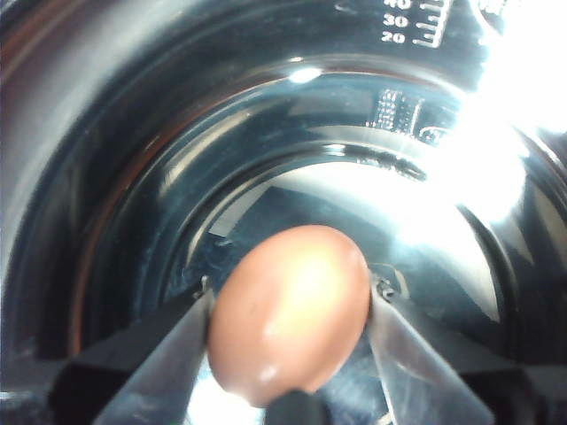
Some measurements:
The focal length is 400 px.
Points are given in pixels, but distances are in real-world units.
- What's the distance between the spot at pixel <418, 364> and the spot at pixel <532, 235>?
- approximately 7.2cm
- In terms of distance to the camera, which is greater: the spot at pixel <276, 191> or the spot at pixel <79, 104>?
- the spot at pixel <276, 191>
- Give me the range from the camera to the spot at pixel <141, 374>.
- approximately 8.1cm
